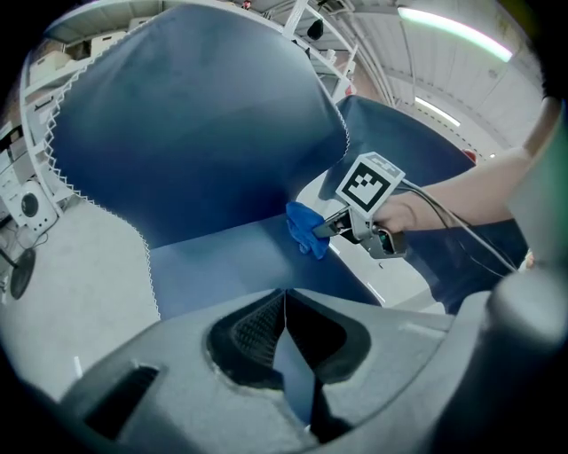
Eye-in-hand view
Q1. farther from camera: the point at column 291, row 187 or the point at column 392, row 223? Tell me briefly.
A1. The more distant is the point at column 291, row 187.

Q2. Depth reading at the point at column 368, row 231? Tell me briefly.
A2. Roughly 17.9 cm from the viewpoint.

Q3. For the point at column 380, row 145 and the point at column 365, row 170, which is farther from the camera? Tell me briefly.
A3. The farther one is the point at column 380, row 145.

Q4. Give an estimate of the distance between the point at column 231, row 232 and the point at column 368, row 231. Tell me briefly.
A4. That's roughly 25.3 cm.

